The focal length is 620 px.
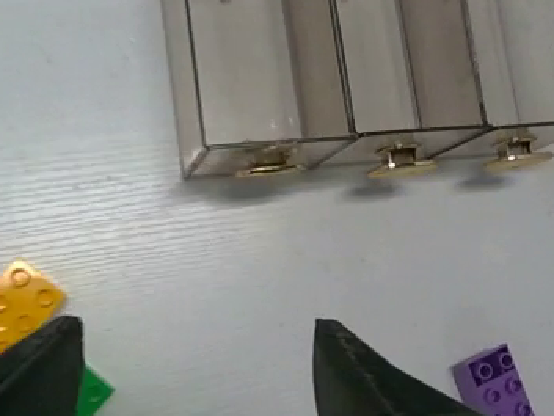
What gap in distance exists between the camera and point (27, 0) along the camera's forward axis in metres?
0.346

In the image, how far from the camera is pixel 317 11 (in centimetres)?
40.1

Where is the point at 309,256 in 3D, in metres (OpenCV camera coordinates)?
(0.019, 0.029, 0.370)

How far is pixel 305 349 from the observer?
0.358 meters

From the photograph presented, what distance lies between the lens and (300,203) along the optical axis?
0.375 m

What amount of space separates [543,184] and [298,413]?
9.01 inches

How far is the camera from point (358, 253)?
0.381 meters

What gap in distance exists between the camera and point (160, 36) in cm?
36.8

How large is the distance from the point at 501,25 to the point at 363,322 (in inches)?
9.03

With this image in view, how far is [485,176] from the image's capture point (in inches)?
16.56

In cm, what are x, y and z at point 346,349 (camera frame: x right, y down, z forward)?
(1.3, 2.7, 11.9)

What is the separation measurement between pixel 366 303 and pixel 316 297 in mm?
33

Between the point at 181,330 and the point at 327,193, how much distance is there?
0.121 m

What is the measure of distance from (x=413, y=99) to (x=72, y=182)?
221 millimetres

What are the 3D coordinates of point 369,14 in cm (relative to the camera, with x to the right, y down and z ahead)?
(5.8, -12.3, 41.5)

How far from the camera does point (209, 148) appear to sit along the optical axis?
0.297 meters

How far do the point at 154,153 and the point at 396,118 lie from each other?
15.7cm

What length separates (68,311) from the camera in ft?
1.049

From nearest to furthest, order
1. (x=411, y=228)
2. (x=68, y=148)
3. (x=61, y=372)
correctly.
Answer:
(x=61, y=372) → (x=68, y=148) → (x=411, y=228)

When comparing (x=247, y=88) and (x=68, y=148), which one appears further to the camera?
(x=247, y=88)

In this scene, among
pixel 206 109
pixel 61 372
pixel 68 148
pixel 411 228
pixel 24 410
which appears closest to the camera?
pixel 24 410

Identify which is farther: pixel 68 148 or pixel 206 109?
pixel 206 109

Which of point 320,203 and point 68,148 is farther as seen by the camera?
point 320,203
